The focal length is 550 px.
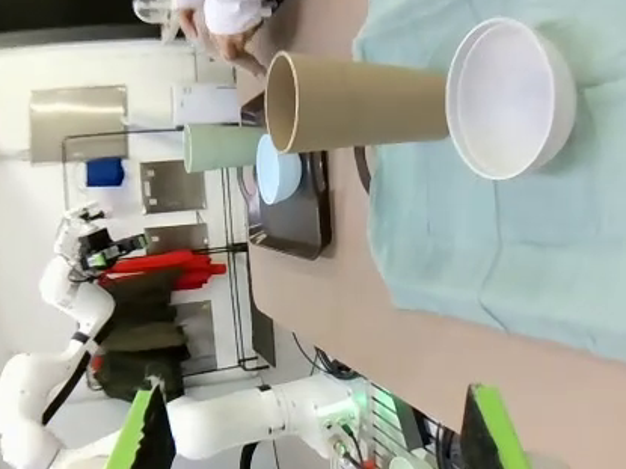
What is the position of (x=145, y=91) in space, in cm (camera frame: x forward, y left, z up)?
(398.1, 128.0, 110.4)

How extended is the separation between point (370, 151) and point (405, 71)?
165 mm

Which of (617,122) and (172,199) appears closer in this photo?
(617,122)

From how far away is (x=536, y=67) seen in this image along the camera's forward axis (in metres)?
0.378

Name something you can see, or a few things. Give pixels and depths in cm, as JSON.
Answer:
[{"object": "teal mat", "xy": [542, 236], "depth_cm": 40.2}]

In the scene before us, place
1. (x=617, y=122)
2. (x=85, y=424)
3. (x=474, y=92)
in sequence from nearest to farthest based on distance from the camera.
1. (x=617, y=122)
2. (x=474, y=92)
3. (x=85, y=424)

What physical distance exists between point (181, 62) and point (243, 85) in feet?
10.432

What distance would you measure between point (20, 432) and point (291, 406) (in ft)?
2.018

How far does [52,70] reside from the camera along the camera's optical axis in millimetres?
3692

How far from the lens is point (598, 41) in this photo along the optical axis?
32.3 centimetres

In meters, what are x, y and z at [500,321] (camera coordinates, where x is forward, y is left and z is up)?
(0.453, -0.162, -0.075)

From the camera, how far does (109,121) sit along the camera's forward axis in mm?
3905

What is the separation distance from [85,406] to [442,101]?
417.4cm

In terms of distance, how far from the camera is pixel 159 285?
13.762 feet

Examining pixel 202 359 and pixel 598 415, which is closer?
pixel 598 415

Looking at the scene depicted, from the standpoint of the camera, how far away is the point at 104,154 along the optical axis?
3.928 metres

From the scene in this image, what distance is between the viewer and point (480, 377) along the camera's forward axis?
50.0 cm

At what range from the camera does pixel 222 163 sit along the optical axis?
0.939 m
